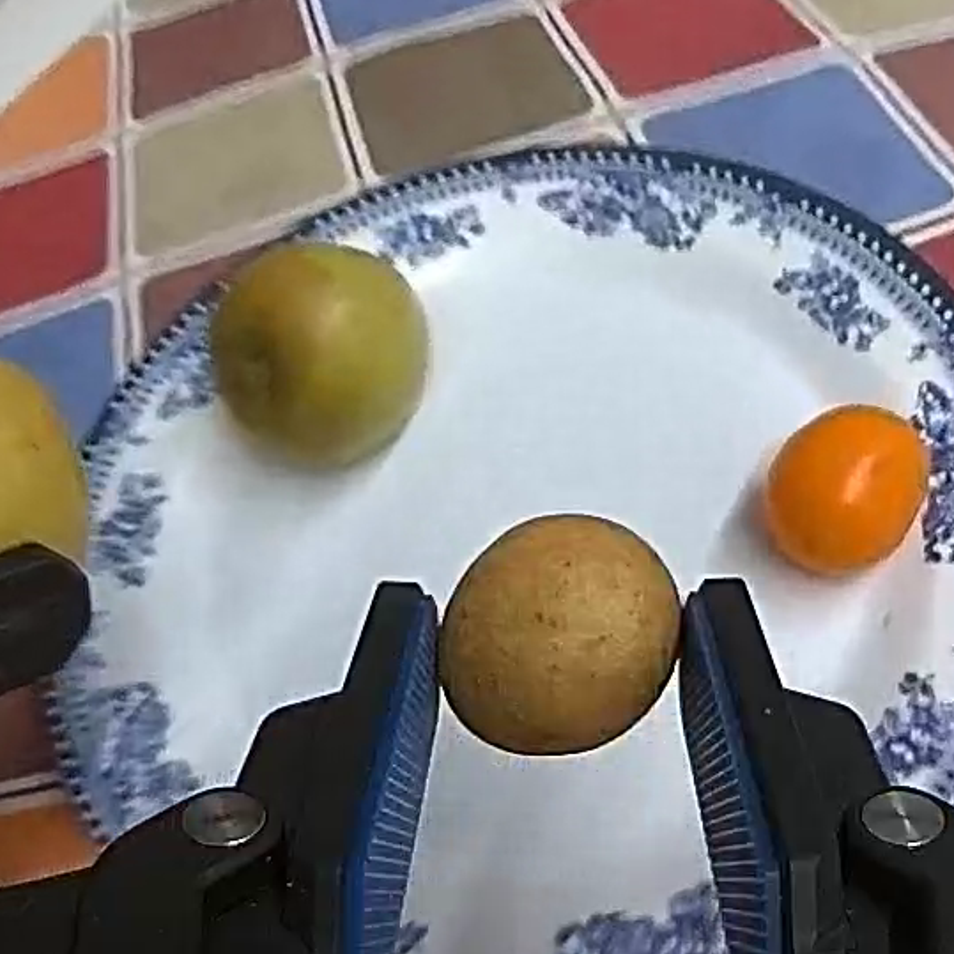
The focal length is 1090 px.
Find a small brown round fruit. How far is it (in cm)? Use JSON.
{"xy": [561, 634], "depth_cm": 11.0}
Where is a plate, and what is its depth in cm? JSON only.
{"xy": [650, 183], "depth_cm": 27.9}
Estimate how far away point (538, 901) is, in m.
0.17
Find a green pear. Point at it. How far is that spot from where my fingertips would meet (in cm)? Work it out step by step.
Where the fingertips would meet: pixel (567, 620), depth ~ 12.9 cm
Green pear: pixel (317, 377), depth ~ 22.2 cm
Forward = object depth - fingertip depth = 22.2 - 12.9 = 9.3 cm
Right of the fingertips ~ -5.1 cm
Down from the fingertips ~ -2.4 cm
Total distance = sqrt(forward**2 + right**2 + down**2) = sqrt(9.3**2 + (-5.1)**2 + (-2.4)**2) = 10.9 cm
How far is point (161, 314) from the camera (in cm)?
29.2
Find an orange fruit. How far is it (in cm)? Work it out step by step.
Position in the image: (845, 487)
Opposite edges: (845, 406), (845, 579)
Span in pixels = 579 - 406 = 173 px
Actual span ~ 3.3 cm
Distance = focal length * actual span / span in pixels = 1090 * 3.3 / 173 = 20.8 cm
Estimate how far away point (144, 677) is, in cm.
20.9
